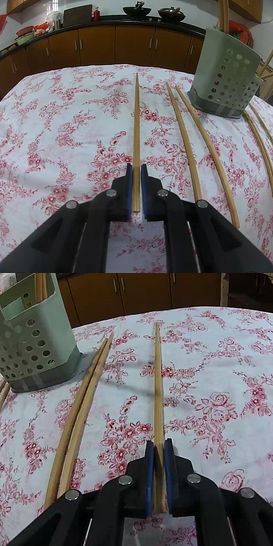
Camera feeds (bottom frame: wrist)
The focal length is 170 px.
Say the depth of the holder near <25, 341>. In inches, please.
6.3 in
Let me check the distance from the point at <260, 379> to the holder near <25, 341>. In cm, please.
27.1 cm
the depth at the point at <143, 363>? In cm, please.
20.3 cm
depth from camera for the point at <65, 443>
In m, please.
0.149 m
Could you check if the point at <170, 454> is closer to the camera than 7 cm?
No
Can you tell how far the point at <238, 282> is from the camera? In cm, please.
89.9 cm
